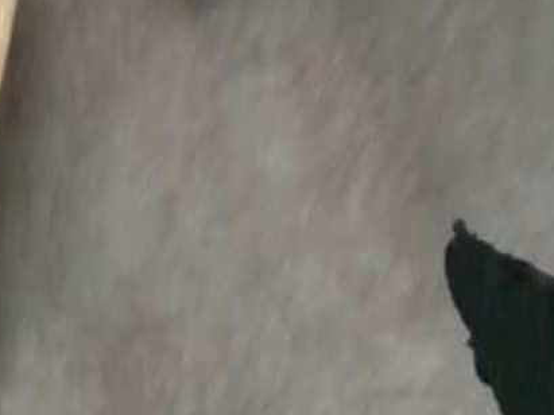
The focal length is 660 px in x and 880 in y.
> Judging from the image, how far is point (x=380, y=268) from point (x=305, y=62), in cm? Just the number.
8.0
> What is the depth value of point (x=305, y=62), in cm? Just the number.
32.2
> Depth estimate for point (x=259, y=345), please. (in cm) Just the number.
30.4
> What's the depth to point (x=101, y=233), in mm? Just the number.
308
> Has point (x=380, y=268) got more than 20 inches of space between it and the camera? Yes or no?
no
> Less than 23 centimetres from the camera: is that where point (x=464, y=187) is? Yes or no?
no
